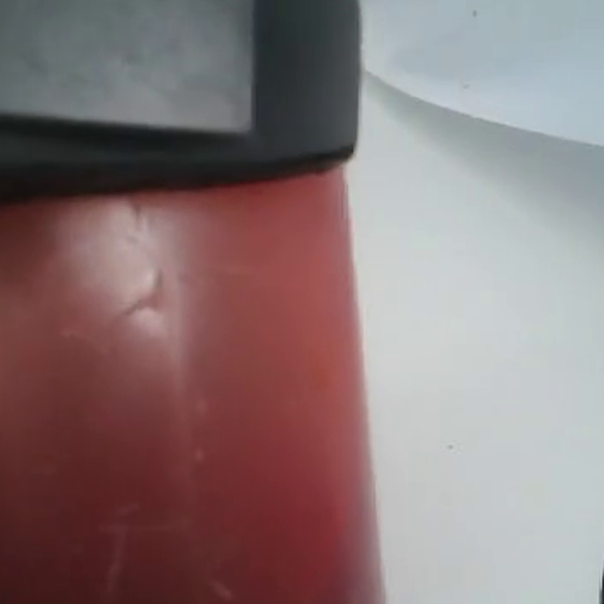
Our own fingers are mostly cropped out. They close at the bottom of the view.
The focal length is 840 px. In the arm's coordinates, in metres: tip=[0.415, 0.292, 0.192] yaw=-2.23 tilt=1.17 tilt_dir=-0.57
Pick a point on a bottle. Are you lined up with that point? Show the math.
Bottle: at (147, 502)
Where the gripper would land, going straight down: (256, 600)
Gap right in the image ~ -0.005 m
Gap up in the image ~ -0.010 m (measured in the arm's xy plane; from this camera angle, the point appears above the landing spot)
Image right, in the arm's axes = (cos(yaw), sin(yaw)) = (cos(-2.23), sin(-2.23)) = (-0.612, -0.790)
Image up, in the arm's axes = (-sin(yaw), cos(yaw)) = (0.790, -0.612)
Move = gap right * image right + gap up * image up = -0.005 * (-0.612, -0.790) + (-0.010) * (0.790, -0.612) = (-0.005, 0.010) m
New position = tip + move = (0.415, 0.292) + (-0.005, 0.010) = (0.410, 0.302) m
Distance to move = sqrt((-0.005)**2 + 0.010**2) = 0.011 m
Lined up (within 0.02 m)? 0.011 < 0.02, so yes
